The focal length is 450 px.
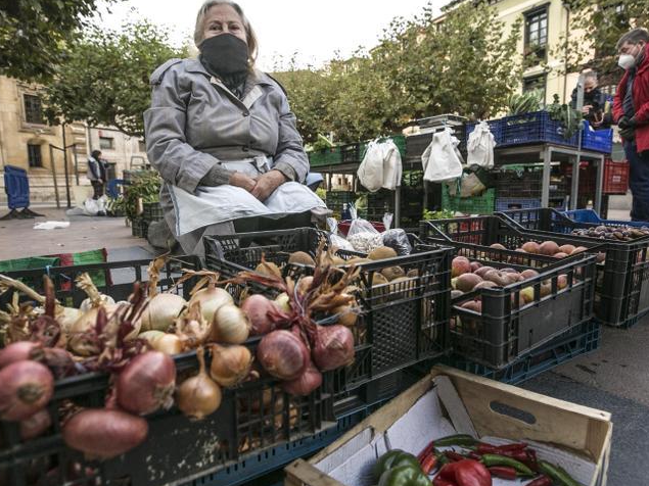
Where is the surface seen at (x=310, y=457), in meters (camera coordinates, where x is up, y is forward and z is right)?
(-0.68, 1.41, -0.04)

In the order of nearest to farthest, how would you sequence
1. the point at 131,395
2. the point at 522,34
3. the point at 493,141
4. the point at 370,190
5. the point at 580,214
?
1. the point at 131,395
2. the point at 580,214
3. the point at 493,141
4. the point at 370,190
5. the point at 522,34

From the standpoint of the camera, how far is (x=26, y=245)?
23.6 feet

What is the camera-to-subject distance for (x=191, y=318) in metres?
1.07

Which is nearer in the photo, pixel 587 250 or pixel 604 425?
pixel 604 425

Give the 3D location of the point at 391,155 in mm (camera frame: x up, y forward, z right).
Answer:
(1432, 7282, 1109)

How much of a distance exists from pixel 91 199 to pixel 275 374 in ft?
53.2

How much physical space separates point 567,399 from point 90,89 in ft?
48.5

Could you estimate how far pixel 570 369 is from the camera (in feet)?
7.76

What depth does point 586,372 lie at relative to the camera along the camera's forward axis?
2.32 metres

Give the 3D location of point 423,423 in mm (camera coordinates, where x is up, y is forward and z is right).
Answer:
(-673, 1657, 371)

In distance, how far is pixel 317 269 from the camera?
4.22ft

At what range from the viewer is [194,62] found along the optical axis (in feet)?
9.36

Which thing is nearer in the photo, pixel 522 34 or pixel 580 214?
pixel 580 214

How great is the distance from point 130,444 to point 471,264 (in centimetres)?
185

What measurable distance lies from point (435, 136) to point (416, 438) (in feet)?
18.5

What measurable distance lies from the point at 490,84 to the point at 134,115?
10.5 metres

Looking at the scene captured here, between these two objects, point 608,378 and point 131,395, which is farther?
point 608,378

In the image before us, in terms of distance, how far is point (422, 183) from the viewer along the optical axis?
26.3ft

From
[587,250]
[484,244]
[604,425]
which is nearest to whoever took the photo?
[604,425]

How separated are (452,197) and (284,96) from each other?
173 inches

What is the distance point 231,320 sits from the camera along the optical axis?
993 millimetres

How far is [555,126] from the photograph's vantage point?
18.5 feet
